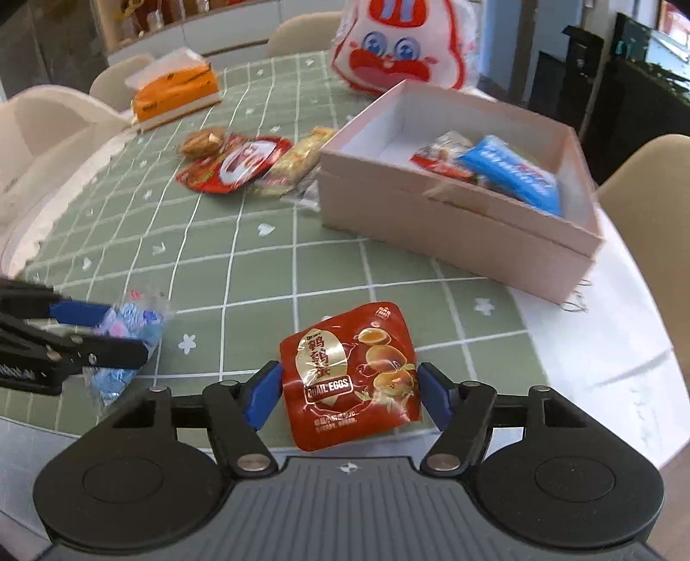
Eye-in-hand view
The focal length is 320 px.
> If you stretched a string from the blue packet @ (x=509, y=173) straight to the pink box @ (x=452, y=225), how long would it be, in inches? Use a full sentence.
From the blue packet @ (x=509, y=173) to the pink box @ (x=452, y=225) it is 3.0 in.
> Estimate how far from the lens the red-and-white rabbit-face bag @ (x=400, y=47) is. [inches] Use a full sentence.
The red-and-white rabbit-face bag @ (x=400, y=47) sits 13.5 in from the camera.
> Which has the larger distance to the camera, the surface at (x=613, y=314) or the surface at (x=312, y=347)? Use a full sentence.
Of the surface at (x=613, y=314) and the surface at (x=312, y=347), the one with the larger depth is the surface at (x=613, y=314).
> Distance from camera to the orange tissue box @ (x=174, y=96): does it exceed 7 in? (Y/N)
Y
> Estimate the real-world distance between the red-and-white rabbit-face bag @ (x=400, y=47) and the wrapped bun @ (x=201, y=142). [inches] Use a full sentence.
The distance separating the red-and-white rabbit-face bag @ (x=400, y=47) and the wrapped bun @ (x=201, y=142) is roughly 11.5 in.
